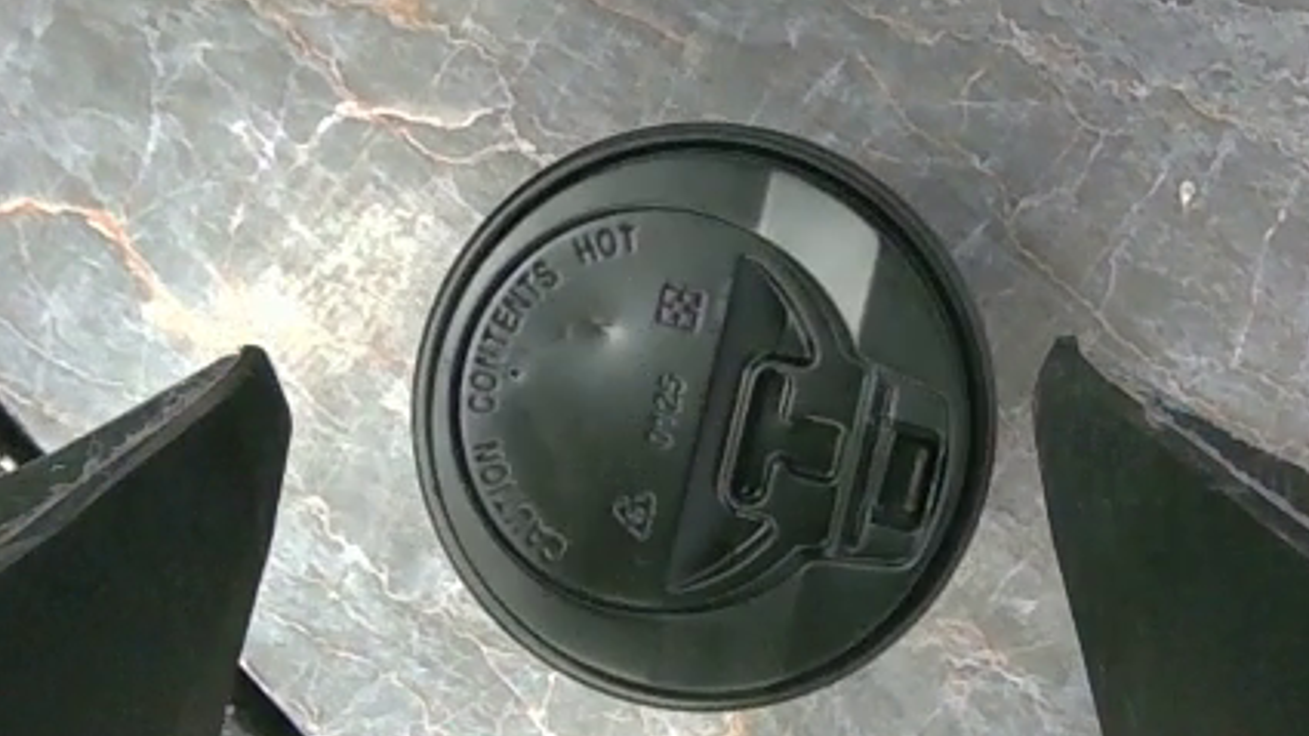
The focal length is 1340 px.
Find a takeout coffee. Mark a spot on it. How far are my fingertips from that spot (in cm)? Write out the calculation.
Where the fingertips would meet: at (656, 382), depth ≈ 15.0 cm
Takeout coffee: at (703, 414), depth ≈ 19.6 cm
Ahead = object depth - fingertip depth = 19.6 - 15.0 = 4.6 cm
Right of the fingertips ≈ 0.6 cm
Down from the fingertips ≈ 1.0 cm
Straight-line distance = √(ahead² + right² + down²) = √(4.6² + 0.6² + 1.0²) = 4.7 cm
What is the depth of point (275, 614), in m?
0.304
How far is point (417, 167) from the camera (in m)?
0.307
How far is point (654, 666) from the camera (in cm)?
20.4
